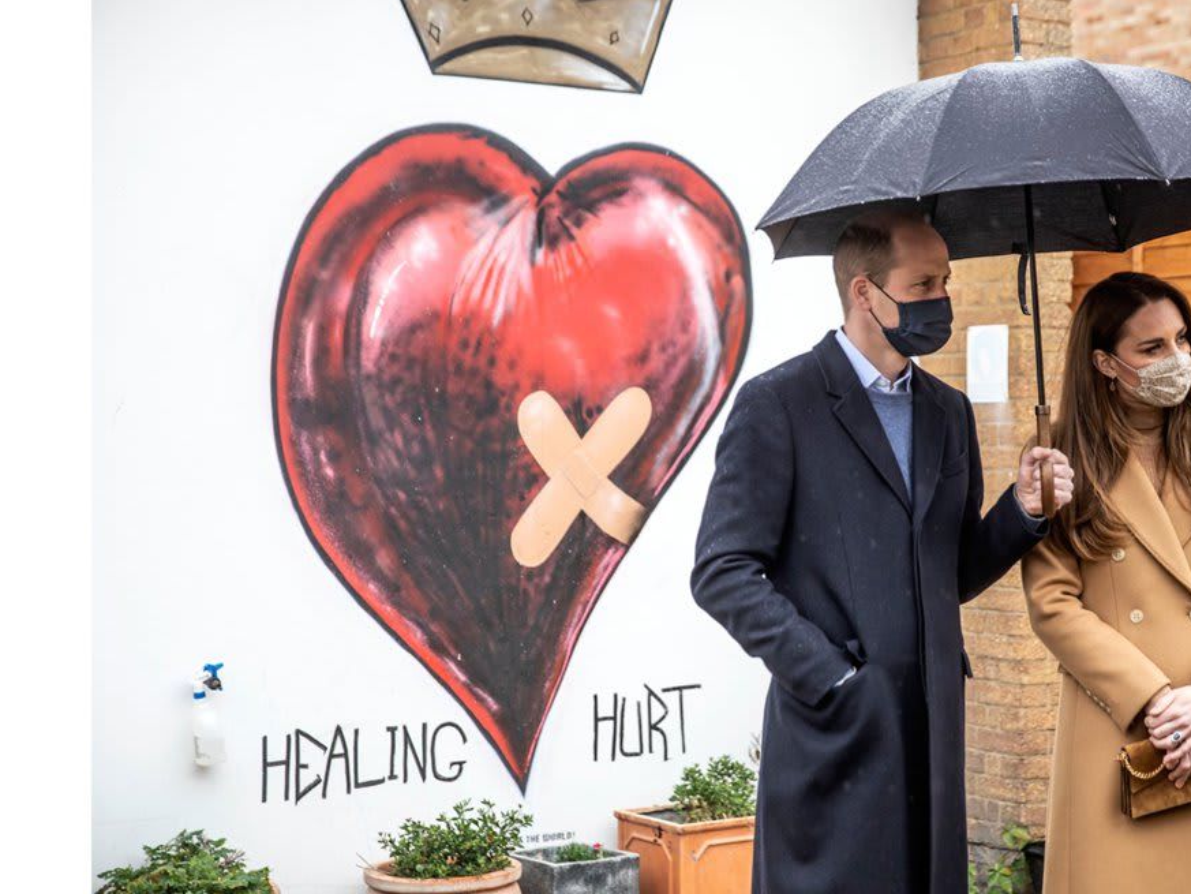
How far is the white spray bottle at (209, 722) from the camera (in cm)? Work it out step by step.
Opposite edges: (207, 662), (207, 769)
Real span ≈ 34.2 cm
Span in pixels = 769 - 662 = 107 px
Focal length ≈ 1840 px
Distance from the camera = focal length × real span / span in pixels = 1840 × 34.2 / 107 = 588.1 cm
